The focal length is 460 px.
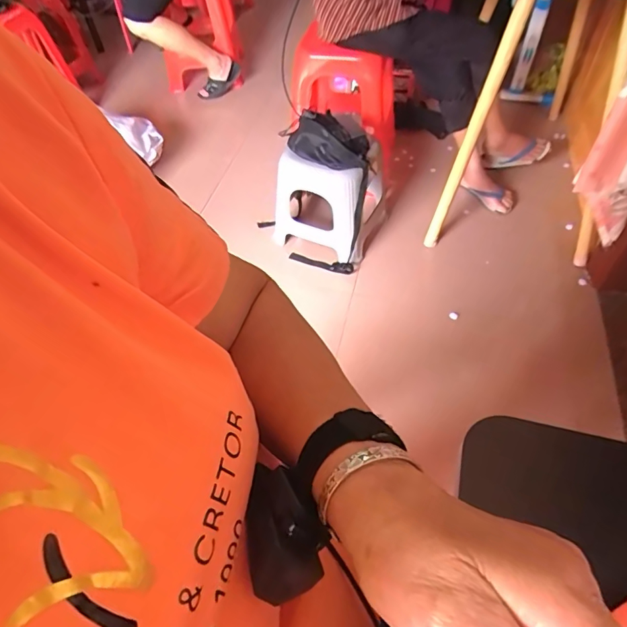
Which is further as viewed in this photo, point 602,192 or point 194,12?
point 194,12

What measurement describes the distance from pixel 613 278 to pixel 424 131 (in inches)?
40.40

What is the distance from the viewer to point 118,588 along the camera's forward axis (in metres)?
0.162

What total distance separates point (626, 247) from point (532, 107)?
3.622 feet

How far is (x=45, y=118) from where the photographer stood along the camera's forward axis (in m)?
0.182

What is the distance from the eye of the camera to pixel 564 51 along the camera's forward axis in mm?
2068

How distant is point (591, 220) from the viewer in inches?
50.72

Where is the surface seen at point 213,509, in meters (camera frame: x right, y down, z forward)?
(-0.044, 0.086, 0.200)

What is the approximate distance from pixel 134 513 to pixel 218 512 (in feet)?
0.130

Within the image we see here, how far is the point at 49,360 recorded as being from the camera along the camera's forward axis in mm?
170

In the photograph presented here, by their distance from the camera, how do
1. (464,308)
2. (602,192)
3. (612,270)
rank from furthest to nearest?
(464,308)
(612,270)
(602,192)

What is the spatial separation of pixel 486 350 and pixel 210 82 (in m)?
1.697

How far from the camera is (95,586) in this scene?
0.512 feet

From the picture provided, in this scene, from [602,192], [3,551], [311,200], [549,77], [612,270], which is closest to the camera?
[3,551]

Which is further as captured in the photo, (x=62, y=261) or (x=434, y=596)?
(x=62, y=261)

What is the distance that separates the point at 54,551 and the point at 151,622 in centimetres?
4.6

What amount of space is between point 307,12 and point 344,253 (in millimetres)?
705

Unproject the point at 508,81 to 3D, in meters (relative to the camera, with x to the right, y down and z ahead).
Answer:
(0.840, -0.996, 1.965)

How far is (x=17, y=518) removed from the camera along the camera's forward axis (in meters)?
0.151

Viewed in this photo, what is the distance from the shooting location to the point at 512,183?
1.667 meters

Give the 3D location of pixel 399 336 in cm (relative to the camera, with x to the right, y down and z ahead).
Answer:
(28.4, 7.5, 151.2)

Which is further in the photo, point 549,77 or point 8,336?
point 549,77

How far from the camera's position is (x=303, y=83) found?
141.4cm
